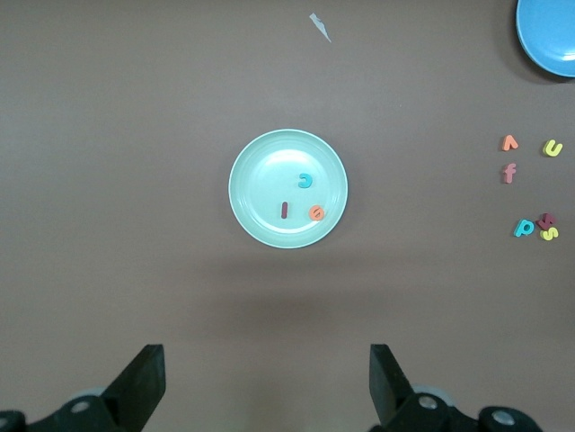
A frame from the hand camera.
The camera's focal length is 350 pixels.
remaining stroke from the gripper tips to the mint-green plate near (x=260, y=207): 0.441 metres.
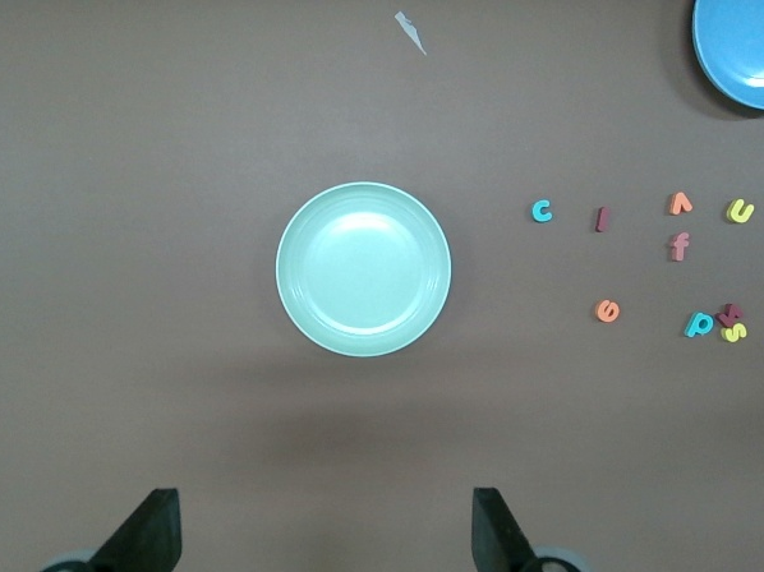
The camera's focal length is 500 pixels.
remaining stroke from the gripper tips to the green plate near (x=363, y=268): 0.421 metres.
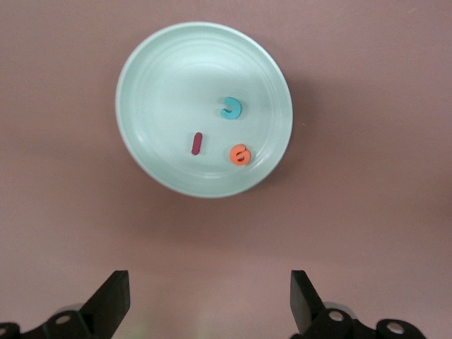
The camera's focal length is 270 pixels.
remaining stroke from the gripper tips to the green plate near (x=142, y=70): 0.146 metres.
